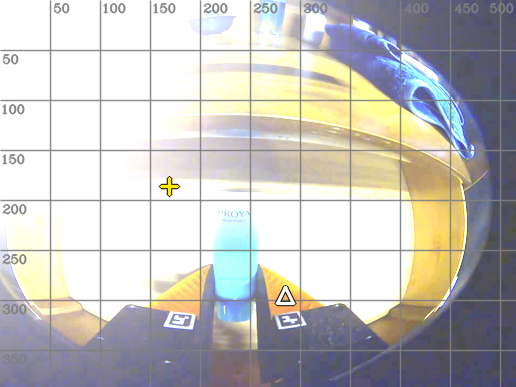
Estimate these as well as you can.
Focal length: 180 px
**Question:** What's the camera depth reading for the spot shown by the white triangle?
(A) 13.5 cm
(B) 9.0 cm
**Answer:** (B) 9.0 cm

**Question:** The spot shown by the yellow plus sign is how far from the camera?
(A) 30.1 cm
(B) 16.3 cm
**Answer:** (B) 16.3 cm

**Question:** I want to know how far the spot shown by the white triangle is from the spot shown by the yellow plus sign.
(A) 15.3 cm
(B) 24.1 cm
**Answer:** (A) 15.3 cm

